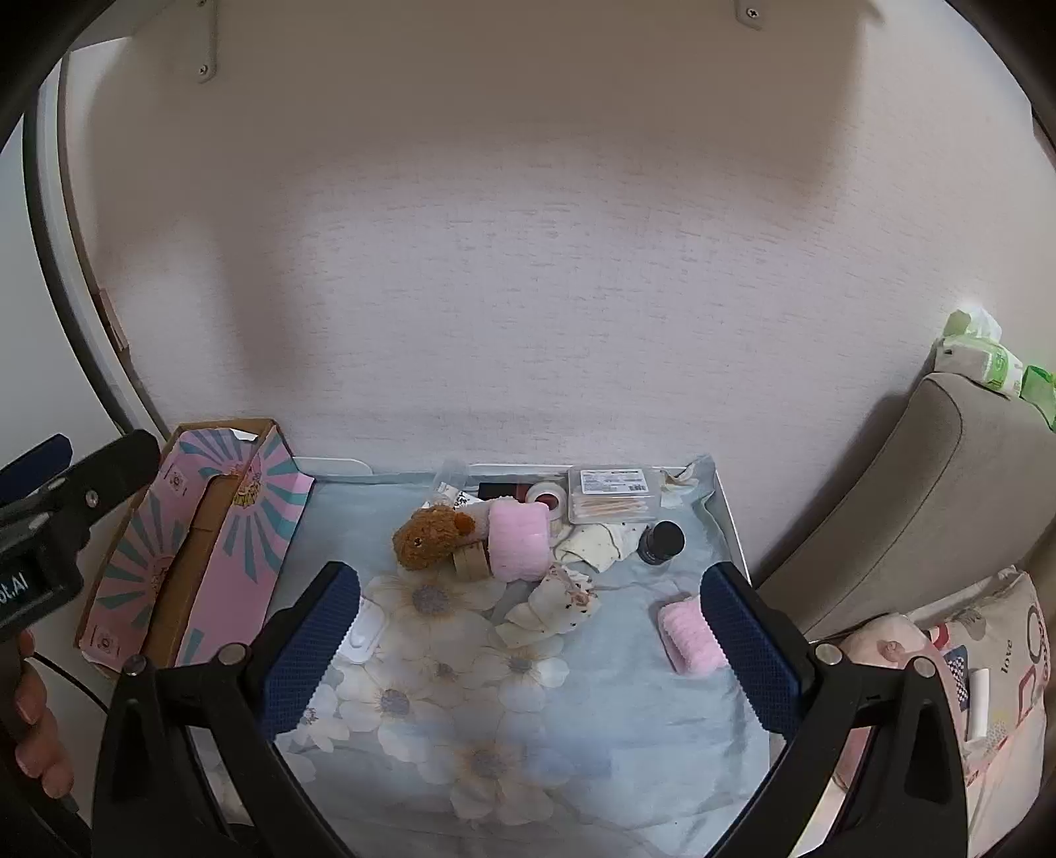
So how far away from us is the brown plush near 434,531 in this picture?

0.353 m.

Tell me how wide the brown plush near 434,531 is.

0.050 m.

